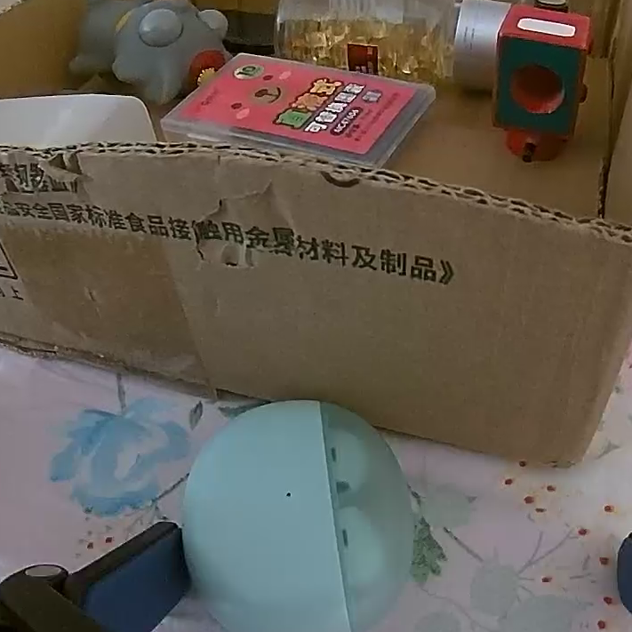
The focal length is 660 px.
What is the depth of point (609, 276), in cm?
10.8
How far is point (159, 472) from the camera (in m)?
0.16
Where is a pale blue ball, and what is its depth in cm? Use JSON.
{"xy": [293, 522], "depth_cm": 12.1}
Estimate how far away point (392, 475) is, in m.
0.14
